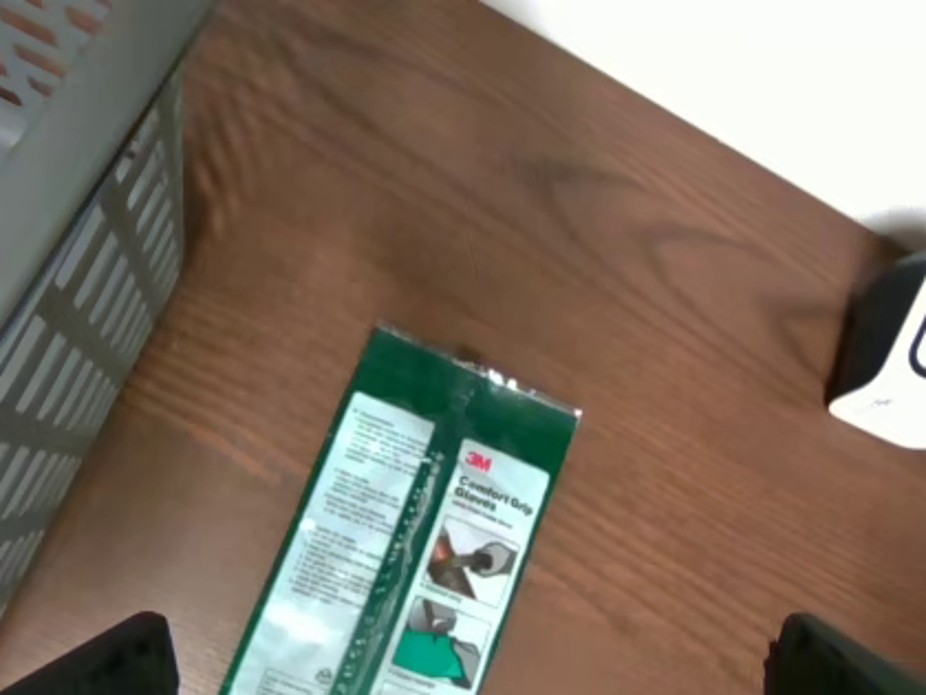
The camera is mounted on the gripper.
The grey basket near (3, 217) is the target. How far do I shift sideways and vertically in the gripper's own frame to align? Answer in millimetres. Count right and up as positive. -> -90, 43
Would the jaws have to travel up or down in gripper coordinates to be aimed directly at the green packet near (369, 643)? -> down
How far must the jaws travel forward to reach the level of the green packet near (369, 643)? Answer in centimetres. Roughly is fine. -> 22
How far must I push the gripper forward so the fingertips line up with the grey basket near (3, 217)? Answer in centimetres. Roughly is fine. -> 7
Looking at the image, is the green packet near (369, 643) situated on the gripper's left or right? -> left
